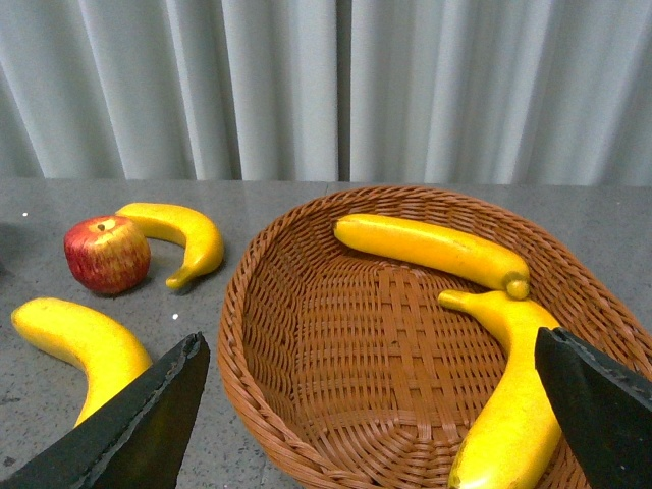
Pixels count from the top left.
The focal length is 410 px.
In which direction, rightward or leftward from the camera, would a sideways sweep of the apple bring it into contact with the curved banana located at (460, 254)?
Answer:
rightward
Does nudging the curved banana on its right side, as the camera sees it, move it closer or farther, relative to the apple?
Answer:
closer
